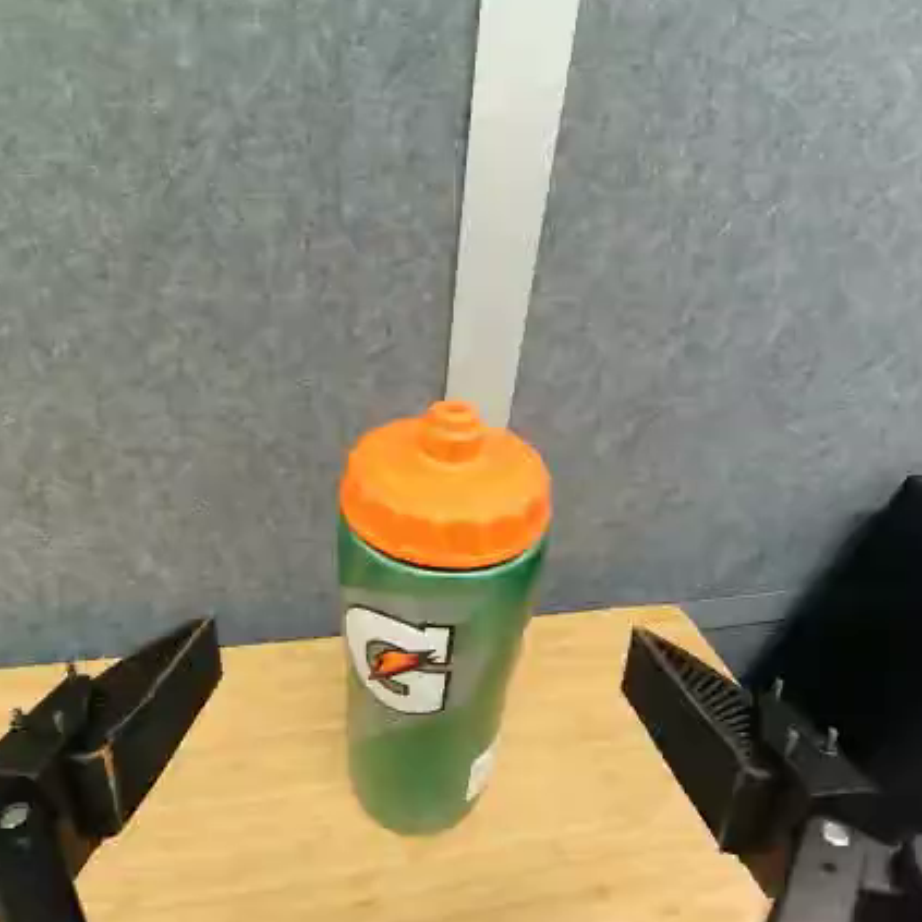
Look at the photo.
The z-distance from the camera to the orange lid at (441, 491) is 157 millimeters.
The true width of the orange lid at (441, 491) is 67 millimeters.
